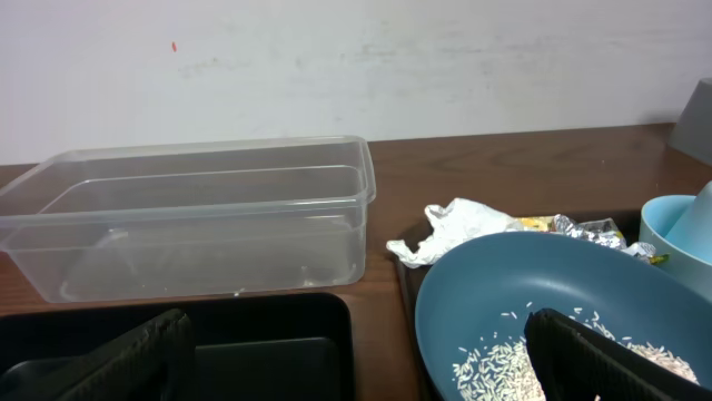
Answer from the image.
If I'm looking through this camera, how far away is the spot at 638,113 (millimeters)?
I'd estimate 634 millimeters.
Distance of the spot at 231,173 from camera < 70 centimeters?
yes
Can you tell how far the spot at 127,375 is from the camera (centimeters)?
7.4 centimeters or so.
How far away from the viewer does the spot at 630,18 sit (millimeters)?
Estimated at 553 millimeters.
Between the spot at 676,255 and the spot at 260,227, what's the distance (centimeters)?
Close to 33.2 centimeters.
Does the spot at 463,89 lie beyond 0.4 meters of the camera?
yes
